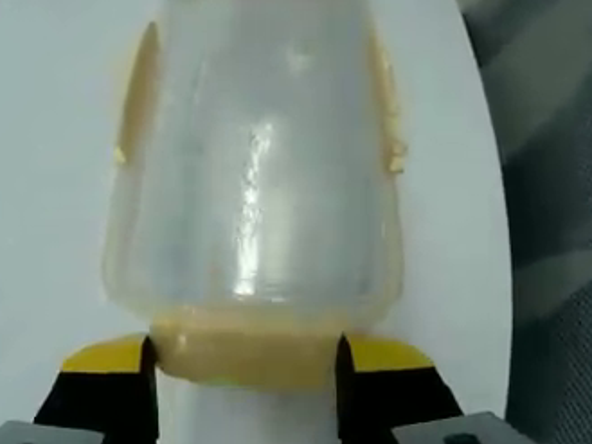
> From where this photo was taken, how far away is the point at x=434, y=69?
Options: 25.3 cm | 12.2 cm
25.3 cm
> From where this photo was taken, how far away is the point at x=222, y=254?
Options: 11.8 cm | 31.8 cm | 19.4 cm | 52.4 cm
19.4 cm
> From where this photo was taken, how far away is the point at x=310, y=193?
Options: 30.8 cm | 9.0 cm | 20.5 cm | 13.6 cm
20.5 cm
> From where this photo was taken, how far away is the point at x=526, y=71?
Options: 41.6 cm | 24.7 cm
24.7 cm
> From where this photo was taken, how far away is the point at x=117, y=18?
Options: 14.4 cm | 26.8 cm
26.8 cm
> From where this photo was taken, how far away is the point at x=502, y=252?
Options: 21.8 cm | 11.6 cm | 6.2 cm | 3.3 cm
21.8 cm
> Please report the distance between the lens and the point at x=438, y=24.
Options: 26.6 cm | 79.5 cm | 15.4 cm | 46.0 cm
26.6 cm
